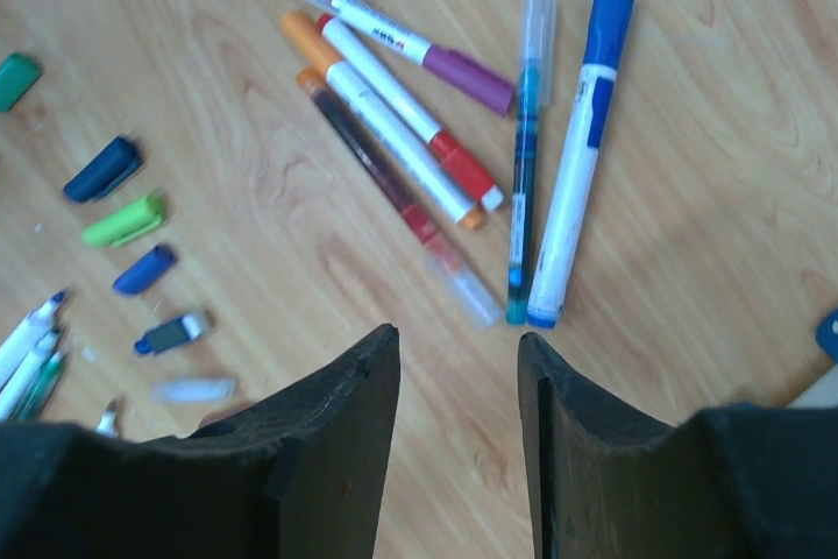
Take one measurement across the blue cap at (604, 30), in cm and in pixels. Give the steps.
Physical span ≈ 1.5 cm
Endpoints: (589, 27), (626, 36)
Span in pixels = √((626 - 589)² + (36 - 27)²) = 38 px
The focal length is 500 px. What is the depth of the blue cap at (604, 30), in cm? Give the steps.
Distance from the camera = focal length × physical span / span in pixels = 500 × 1.5 / 38 = 19.7 cm
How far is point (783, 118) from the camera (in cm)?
20.8
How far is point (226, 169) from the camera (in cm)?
23.9
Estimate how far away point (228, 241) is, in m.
0.246
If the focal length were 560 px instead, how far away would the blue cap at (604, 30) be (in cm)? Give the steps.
Distance from the camera = focal length × physical span / span in pixels = 560 × 1.5 / 38 = 22.1 cm
